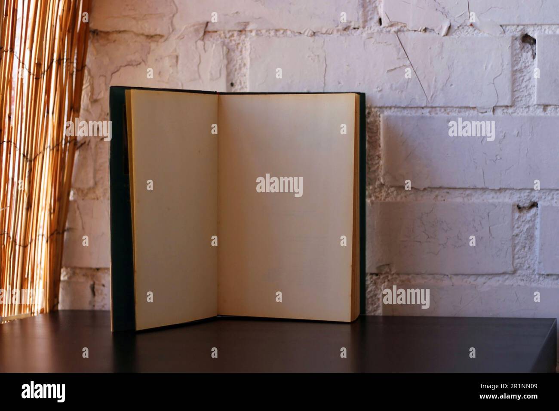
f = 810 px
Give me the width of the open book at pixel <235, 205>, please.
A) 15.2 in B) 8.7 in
B)
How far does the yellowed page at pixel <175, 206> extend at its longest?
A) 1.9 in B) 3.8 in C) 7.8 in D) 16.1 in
C)
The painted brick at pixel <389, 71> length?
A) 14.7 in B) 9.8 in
B)
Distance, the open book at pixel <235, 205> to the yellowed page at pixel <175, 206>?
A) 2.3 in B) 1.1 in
A)
